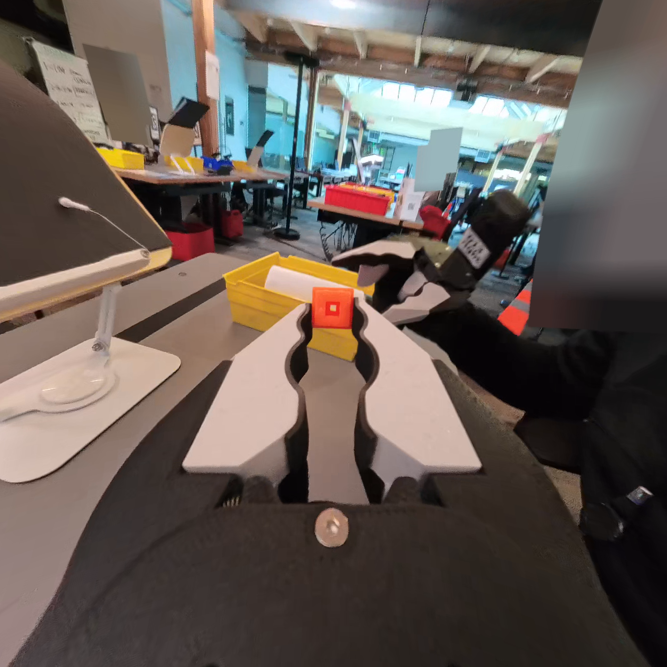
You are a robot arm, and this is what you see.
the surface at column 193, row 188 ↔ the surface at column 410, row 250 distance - 2.65 metres
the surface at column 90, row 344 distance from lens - 0.45 metres
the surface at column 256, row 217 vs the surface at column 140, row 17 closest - the surface at column 256, row 217
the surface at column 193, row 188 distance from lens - 2.35 metres
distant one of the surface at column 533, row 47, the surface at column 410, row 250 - the surface at column 533, row 47
